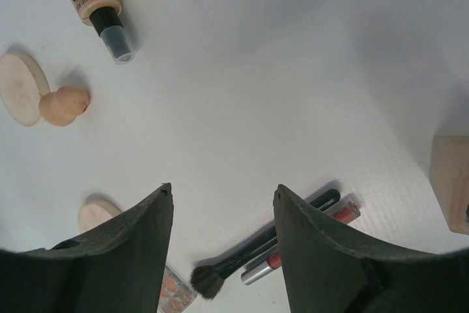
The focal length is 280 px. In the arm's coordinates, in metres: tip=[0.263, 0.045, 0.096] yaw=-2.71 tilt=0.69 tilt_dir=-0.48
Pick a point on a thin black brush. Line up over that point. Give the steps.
Thin black brush: at (209, 275)
Going straight down, the gripper lands at: (275, 141)
Offset right in the picture ≈ -0.056 m
Offset up in the picture ≈ -0.149 m
Picture right, in the arm's axes = (cos(yaw), sin(yaw)) = (cos(-2.71), sin(-2.71)) = (-0.908, -0.418)
Picture up, in the arm's axes = (-sin(yaw), cos(yaw)) = (0.418, -0.908)
Move = offset right × picture right + offset up × picture up = -0.056 × (-0.908, -0.418) + (-0.149) × (0.418, -0.908) = (-0.011, 0.159) m
Target = tip + move = (0.263, 0.045) + (-0.011, 0.159) = (0.252, 0.204) m
Length of the move = √((-0.011)² + 0.159²) = 0.159 m
Lined up to begin with (within 0.02 m)? 0.159 ≥ 0.02, so no
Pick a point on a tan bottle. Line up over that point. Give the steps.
Tan bottle: at (464, 167)
Going straight down, the gripper lands at: (275, 141)
Offset right in the picture ≈ 0.106 m
Offset up in the picture ≈ 0.020 m (measured in the arm's xy plane; from this camera angle, the point appears below the landing spot)
Picture right, in the arm's axes = (cos(yaw), sin(yaw)) = (cos(-2.71), sin(-2.71)) = (-0.908, -0.418)
Picture up, in the arm's axes = (-sin(yaw), cos(yaw)) = (0.418, -0.908)
Move = offset right × picture right + offset up × picture up = 0.106 × (-0.908, -0.418) + 0.020 × (0.418, -0.908) = (-0.088, -0.062) m
Target = tip + move = (0.263, 0.045) + (-0.088, -0.062) = (0.175, -0.017) m
Length of the move = √((-0.088)² + (-0.062)²) = 0.108 m
Lined up to begin with (within 0.02 m)? 0.108 ≥ 0.02, so no
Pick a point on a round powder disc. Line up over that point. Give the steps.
Round powder disc: at (21, 81)
Going straight down, the gripper lands at: (275, 141)
Offset right in the picture ≈ -0.315 m
Offset up in the picture ≈ 0.034 m
Picture right, in the arm's axes = (cos(yaw), sin(yaw)) = (cos(-2.71), sin(-2.71)) = (-0.908, -0.418)
Picture up, in the arm's axes = (-sin(yaw), cos(yaw)) = (0.418, -0.908)
Move = offset right × picture right + offset up × picture up = -0.315 × (-0.908, -0.418) + 0.034 × (0.418, -0.908) = (0.300, 0.101) m
Target = tip + move = (0.263, 0.045) + (0.300, 0.101) = (0.563, 0.146) m
Length of the move = √(0.300² + 0.101²) = 0.317 m
Lined up to begin with (within 0.02 m)? 0.317 ≥ 0.02, so no
